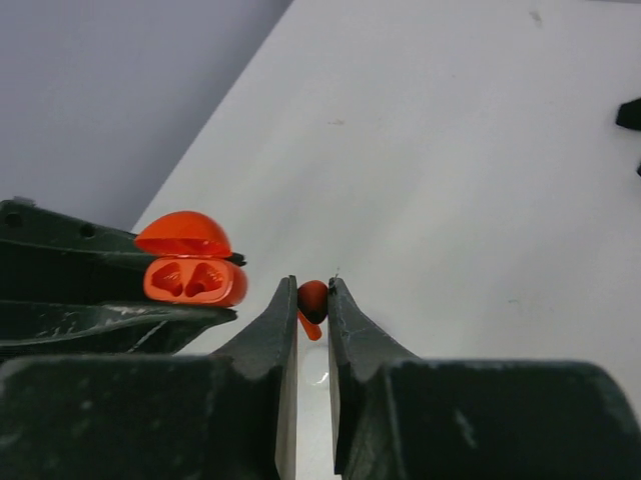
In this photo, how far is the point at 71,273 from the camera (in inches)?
8.28

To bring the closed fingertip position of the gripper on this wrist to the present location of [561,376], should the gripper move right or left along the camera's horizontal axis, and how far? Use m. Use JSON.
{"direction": "right", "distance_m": 0.023}

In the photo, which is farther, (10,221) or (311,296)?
(10,221)

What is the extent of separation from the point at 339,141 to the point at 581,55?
1.045 feet

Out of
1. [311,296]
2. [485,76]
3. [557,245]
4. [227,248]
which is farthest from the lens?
[485,76]

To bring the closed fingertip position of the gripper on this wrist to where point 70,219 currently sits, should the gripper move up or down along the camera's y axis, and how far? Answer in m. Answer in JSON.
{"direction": "up", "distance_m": 0.028}

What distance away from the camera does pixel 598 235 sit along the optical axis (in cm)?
39.4

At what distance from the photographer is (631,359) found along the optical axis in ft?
1.14

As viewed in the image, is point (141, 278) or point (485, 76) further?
point (485, 76)

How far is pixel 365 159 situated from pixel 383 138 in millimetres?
39

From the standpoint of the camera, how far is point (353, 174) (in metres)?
0.55

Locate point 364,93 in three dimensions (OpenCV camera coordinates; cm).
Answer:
(6.6, -22.5, 59.3)

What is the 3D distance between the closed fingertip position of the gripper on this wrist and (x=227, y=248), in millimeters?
47

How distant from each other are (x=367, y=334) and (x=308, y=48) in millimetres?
695

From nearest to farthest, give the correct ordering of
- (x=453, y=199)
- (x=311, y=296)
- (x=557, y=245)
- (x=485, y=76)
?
(x=311, y=296), (x=557, y=245), (x=453, y=199), (x=485, y=76)

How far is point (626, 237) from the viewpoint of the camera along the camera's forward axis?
383mm

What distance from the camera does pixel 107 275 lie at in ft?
0.73

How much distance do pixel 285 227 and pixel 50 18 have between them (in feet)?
1.45

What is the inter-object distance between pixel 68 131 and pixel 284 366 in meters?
0.70

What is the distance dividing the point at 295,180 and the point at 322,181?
0.147ft

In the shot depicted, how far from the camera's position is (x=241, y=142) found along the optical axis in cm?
66.8

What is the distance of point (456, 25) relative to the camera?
56.5 centimetres

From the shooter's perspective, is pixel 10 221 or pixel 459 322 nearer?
pixel 10 221

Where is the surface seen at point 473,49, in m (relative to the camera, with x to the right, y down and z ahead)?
(0.212, -0.267, 0.538)

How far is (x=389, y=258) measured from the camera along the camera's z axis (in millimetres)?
481

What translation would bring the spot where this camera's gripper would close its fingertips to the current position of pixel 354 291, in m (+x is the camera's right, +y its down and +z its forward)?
(0.043, 0.045, 0.335)

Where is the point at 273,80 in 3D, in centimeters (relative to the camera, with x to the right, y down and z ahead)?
(-8.2, -28.6, 69.2)
